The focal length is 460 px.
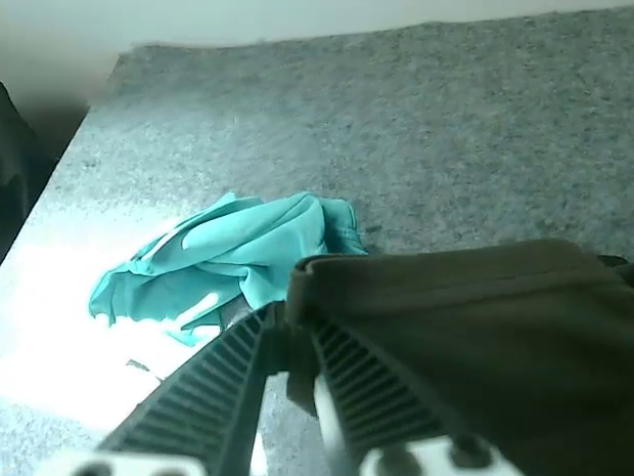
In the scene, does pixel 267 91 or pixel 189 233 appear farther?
pixel 267 91

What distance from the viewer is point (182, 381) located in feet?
0.32

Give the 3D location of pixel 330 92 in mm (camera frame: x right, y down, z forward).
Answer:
(13, -138, 440)

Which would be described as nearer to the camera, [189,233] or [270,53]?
[189,233]

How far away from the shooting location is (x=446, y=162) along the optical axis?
1.198 feet

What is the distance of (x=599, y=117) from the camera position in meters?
0.35

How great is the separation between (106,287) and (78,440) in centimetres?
11.2

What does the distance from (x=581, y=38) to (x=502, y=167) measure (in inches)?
5.83

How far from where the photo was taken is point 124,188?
45.3 cm

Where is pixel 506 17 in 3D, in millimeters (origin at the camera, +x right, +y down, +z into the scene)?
(175, -203, 426)

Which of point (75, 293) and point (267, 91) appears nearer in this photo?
point (75, 293)

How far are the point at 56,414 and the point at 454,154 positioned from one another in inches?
14.42

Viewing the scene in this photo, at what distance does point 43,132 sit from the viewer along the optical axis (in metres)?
0.66

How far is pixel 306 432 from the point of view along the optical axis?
0.29 metres

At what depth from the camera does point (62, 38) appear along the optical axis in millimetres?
560

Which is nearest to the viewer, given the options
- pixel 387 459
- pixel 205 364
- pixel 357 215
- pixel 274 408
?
pixel 387 459

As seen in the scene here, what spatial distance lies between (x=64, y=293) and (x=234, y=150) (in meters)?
0.20

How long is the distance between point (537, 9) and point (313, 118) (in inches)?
8.77

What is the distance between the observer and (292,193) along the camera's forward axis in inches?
15.46

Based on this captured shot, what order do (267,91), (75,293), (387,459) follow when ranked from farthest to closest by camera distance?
(267,91) > (75,293) > (387,459)

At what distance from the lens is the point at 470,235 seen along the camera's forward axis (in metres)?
0.33

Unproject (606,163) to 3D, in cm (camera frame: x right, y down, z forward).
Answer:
(20.6, -5.3, 32.9)

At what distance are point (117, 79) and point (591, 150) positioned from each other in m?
0.50
